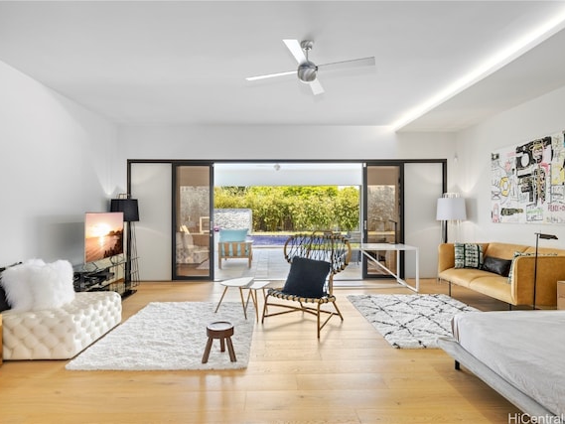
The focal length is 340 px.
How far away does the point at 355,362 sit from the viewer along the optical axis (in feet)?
9.58

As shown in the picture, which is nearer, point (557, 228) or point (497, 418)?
point (497, 418)

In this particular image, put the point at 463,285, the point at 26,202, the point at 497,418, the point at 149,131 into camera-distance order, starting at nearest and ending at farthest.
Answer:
the point at 497,418
the point at 26,202
the point at 463,285
the point at 149,131

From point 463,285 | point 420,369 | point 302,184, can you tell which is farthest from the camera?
point 302,184

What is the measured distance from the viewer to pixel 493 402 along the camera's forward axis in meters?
2.35

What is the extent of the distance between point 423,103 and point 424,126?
97 centimetres

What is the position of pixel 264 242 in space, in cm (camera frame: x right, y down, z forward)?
(-68, 115, 1287)

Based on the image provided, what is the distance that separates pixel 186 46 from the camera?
322 centimetres

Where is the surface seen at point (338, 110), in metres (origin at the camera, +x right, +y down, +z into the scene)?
(0.86, -1.56, 5.36)

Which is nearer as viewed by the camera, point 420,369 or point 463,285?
point 420,369

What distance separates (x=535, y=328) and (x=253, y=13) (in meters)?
3.07

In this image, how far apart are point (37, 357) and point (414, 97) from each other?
5.24m

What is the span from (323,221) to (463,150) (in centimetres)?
730

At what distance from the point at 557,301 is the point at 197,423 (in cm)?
356

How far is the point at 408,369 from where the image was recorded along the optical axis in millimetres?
2810

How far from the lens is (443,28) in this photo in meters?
2.98

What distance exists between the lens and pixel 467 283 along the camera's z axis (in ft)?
14.9

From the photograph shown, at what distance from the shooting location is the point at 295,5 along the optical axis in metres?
2.60

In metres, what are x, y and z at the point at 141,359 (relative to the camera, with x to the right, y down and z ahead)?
(-1.20, 1.26, 2.90)

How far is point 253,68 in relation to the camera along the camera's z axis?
373 cm

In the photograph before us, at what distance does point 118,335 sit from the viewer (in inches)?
137

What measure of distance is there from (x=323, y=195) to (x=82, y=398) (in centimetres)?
1141
